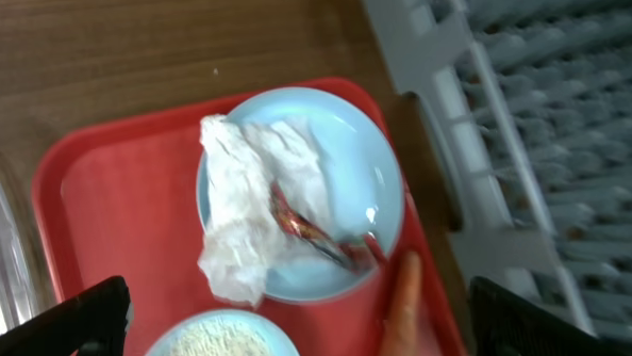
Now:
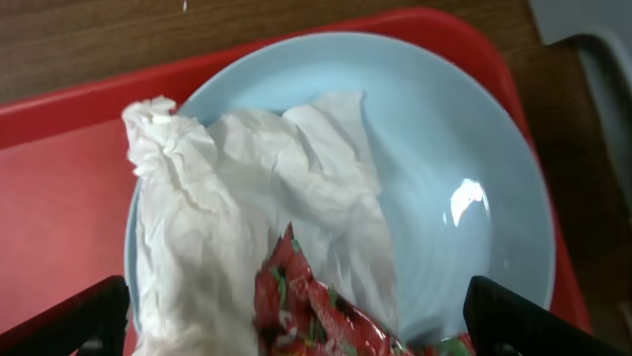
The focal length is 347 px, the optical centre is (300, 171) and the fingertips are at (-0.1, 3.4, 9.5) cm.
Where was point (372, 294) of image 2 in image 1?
[317, 212]
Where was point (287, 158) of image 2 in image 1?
[274, 144]
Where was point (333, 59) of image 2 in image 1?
[294, 100]
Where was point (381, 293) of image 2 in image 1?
[321, 212]
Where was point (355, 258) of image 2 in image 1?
[308, 195]
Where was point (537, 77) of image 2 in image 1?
[393, 113]
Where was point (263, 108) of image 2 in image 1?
[260, 122]
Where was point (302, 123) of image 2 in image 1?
[280, 129]
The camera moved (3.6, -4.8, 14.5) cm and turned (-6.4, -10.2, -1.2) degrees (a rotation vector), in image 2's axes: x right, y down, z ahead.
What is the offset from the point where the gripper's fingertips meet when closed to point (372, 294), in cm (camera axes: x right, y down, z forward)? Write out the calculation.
In image 1: (317, 212)
Lens distortion: small
Without the rotation = (317, 212) rotated by (6.4, 10.2, 1.2) degrees = (379, 174)
Disparity in y = 174 - 294 = -120 px
Pixels from centre = 174 - 171 = 3 px
Depth = (focal length × move down - pixels from centre × move ahead) / disparity = (347 × (-4.8) - 3 × 14.5) / (-120) = (-1665.6 - 43.5) / (-120) = -1709.1 / (-120) = 14.2 cm
Right of the camera = (x - centre x) × depth / focal length = (372 - 300) × 14.2 / 347 = 2.9 cm
Down from the camera = (y - centre y) × depth / focal length = (294 - 171) × 14.2 / 347 = 5.0 cm
Offset = (right, down, depth) - fingertips = (2.9, 5.0, 14.2) - (-0.1, 3.4, 9.5) = (3.0, 1.6, 4.7) cm
If I closed now, would that point be between the fingertips? no
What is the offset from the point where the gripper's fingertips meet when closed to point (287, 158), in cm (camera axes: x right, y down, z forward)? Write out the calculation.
In image 1: (274, 144)
Lens distortion: small
Without the rotation = (274, 144) rotated by (6.4, 10.2, 1.2) degrees = (337, 104)
Disparity in y = 104 - 158 = -54 px
Pixels from centre = 104 - 171 = -67 px
Depth = (focal length × move down - pixels from centre × move ahead) / disparity = (347 × (-4.8) - (-67) × 14.5) / (-54) = (-1665.6 - (-971.5)) / (-54) = -694.1 / (-54) = 12.9 cm
Right of the camera = (x - centre x) × depth / focal length = (287 - 300) × 12.9 / 347 = -0.5 cm
Down from the camera = (y - centre y) × depth / focal length = (158 - 171) × 12.9 / 347 = -0.5 cm
Offset = (right, down, depth) - fingertips = (-0.5, -0.5, 12.9) - (-0.1, 3.4, 9.5) = (-0.4, -3.9, 3.4) cm
If I closed now, would that point be between the fingertips? no
